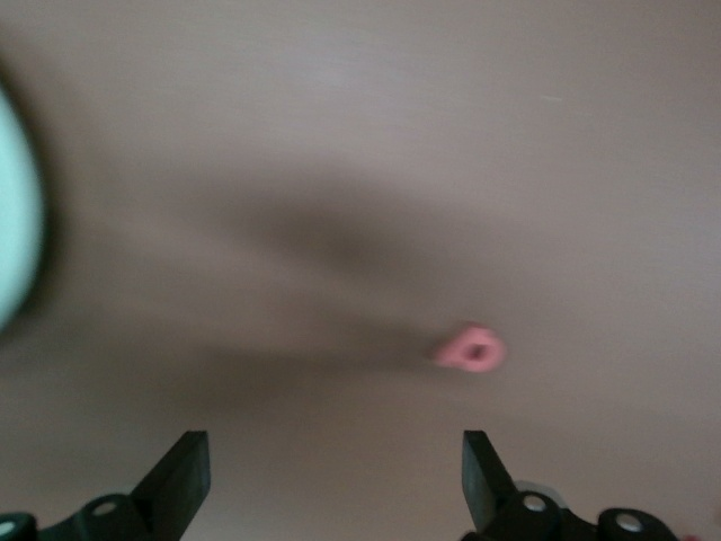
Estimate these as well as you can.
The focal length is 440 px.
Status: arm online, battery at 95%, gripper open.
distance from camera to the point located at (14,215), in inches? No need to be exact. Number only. 8
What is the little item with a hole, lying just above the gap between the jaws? It looks like a small pink ring-shaped piece with one pointed end.
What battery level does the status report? The battery level is 95%.
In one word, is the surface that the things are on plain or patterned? Plain
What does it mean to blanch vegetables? Boil briefly, then cool in iced water
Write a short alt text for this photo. A robot gripper's black jaws face a plain surface with a small pink piece and the edge of a pale teal object.
